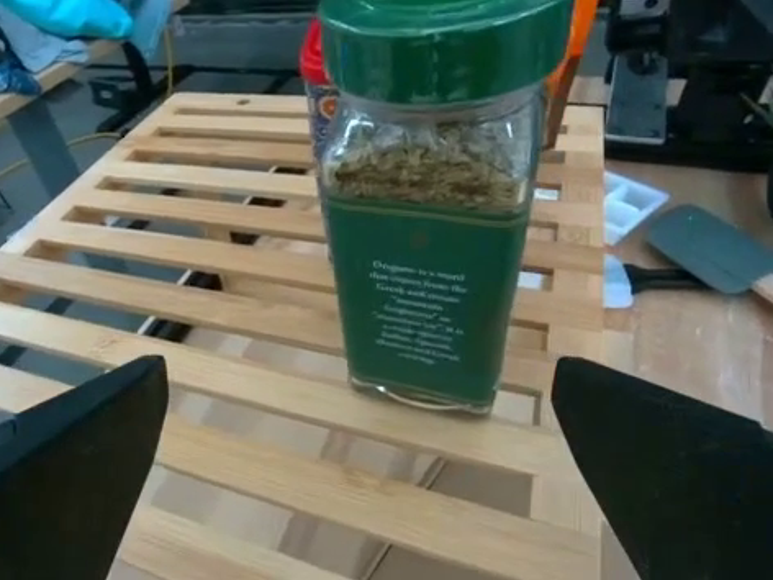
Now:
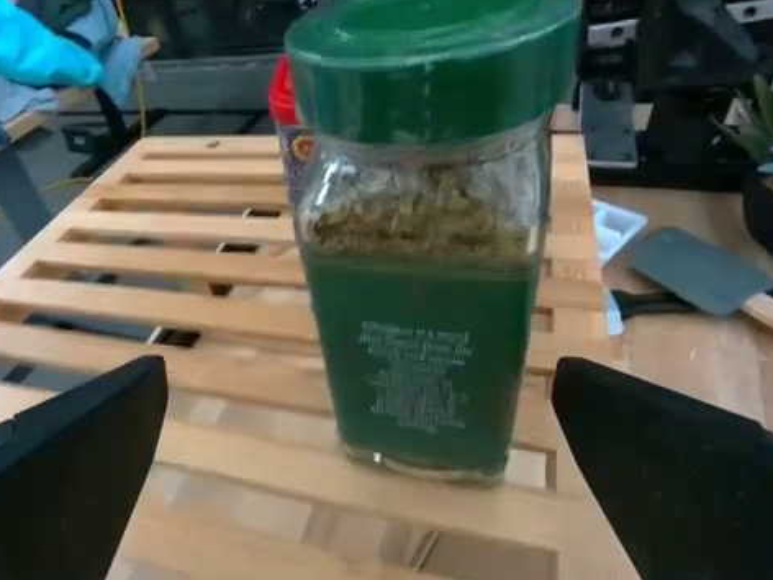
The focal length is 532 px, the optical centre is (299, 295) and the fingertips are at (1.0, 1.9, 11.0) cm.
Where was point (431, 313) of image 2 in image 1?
[432, 254]
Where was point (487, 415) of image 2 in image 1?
[478, 352]
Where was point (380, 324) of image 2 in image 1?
[388, 264]
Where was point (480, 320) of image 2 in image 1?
[474, 262]
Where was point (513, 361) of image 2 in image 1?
[502, 299]
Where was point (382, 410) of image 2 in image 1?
[386, 342]
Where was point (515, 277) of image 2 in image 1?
[505, 224]
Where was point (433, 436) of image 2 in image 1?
[430, 367]
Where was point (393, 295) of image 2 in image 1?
[400, 237]
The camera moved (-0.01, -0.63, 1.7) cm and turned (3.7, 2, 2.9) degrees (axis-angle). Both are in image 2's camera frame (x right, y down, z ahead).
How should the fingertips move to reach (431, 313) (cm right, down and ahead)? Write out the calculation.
Same point in image 1: (432, 254)
Lens distortion: small
Corrected for the turn = (432, 254) rotated by (-3.7, -2, -2.9) degrees = (411, 282)
Disparity in y = 282 - 313 = -31 px
Pixels from centre = 282 - 295 = -13 px
Depth = (focal length * move down - pixels from centre * move ahead) / disparity = (532 * (-0.63) - (-13) * 1.7) / (-31) = (-335.16 - (-22.1)) / (-31) = -313.06 / (-31) = 10.1 cm
Right of the camera = (x - centre x) * depth / focal length = (431 - 299) * 10.1 / 532 = 2.5 cm
Down from the camera = (y - centre y) * depth / focal length = (313 - 295) * 10.1 / 532 = 0.3 cm
From the fingertips = (right, down, depth) - fingertips = (2.5, 0.3, 10.1) - (1.0, 1.9, 11.0) = (1.5, -1.6, -0.9) cm
If I closed now, would that point be between the fingertips? maybe
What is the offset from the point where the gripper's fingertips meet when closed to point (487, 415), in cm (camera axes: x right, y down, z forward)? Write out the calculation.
Same point in image 1: (478, 352)
Lens distortion: small
Corrected for the turn = (478, 352) rotated by (-3.7, -2, -2.9) degrees = (462, 378)
Disparity in y = 378 - 415 = -37 px
Pixels from centre = 378 - 295 = 83 px
Depth = (focal length * move down - pixels from centre * move ahead) / disparity = (532 * (-0.63) - 83 * 1.7) / (-37) = (-335.16 - 141.1) / (-37) = -476.26 / (-37) = 12.9 cm
Right of the camera = (x - centre x) * depth / focal length = (487 - 299) * 12.9 / 532 = 4.6 cm
Down from the camera = (y - centre y) * depth / focal length = (415 - 295) * 12.9 / 532 = 2.9 cm
From the fingertips = (right, down, depth) - fingertips = (4.6, 2.9, 12.9) - (1.0, 1.9, 11.0) = (3.6, 1.0, 1.9) cm
If I closed now, would that point be between the fingertips? maybe
